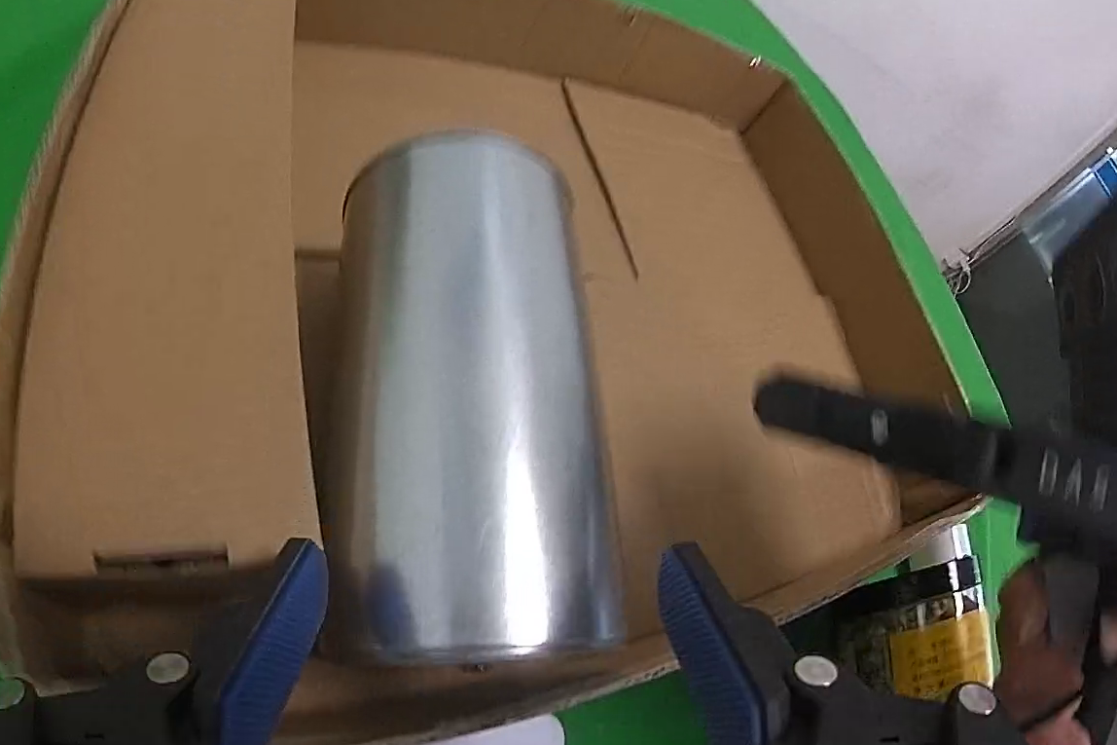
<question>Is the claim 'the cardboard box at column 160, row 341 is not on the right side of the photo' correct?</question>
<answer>Yes</answer>
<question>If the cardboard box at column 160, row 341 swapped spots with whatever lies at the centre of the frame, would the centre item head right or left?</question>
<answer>Left</answer>
